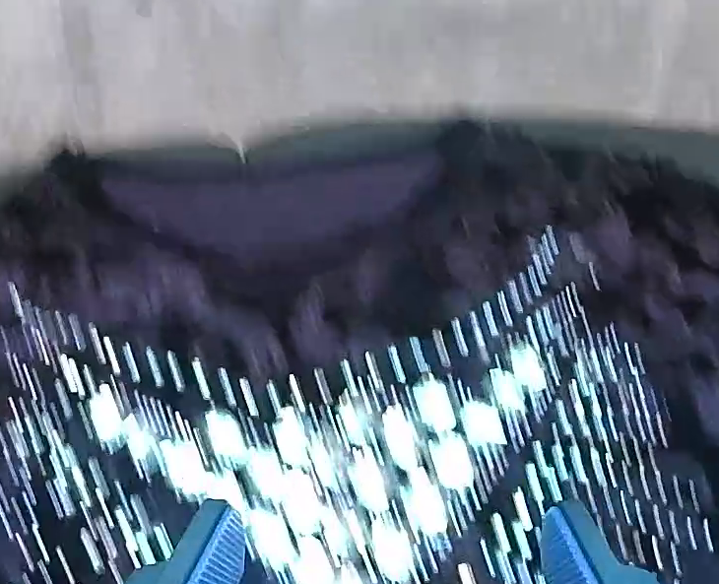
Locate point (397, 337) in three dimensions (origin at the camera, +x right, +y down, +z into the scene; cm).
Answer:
(1.3, 1.6, 21.0)

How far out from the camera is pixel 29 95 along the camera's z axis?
1.485ft

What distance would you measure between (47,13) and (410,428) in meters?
0.446

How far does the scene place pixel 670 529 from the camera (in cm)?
16.3

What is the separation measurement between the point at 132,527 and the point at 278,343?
0.077 meters

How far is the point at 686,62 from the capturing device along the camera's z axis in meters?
0.540

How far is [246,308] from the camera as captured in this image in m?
0.209

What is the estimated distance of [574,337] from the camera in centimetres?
21.4

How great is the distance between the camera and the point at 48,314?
0.659 feet

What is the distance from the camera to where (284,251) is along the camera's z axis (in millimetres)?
230

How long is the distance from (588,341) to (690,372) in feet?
0.137

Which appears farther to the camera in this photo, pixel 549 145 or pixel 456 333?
pixel 549 145

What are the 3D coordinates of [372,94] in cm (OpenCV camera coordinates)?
(1.0, -17.7, 52.6)

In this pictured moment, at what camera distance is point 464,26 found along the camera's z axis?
0.498m

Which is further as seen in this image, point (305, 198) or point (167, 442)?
point (305, 198)

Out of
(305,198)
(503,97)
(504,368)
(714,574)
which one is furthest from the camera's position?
(503,97)

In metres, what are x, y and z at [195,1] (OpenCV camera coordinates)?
(-0.133, -0.235, 0.441)

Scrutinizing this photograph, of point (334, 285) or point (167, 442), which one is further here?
point (334, 285)

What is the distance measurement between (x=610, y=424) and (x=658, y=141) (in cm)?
25.5

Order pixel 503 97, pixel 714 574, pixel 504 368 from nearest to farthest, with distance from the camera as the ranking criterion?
pixel 714 574
pixel 504 368
pixel 503 97

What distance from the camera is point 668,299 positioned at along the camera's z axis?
224 mm

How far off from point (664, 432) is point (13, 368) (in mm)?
223

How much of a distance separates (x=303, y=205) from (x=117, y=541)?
15.2 cm
